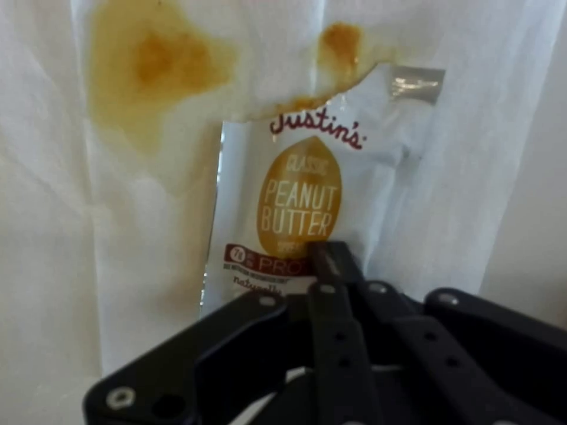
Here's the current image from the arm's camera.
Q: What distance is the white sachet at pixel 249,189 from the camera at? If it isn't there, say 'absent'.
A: 15.9cm
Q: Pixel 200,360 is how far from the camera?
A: 9.4cm
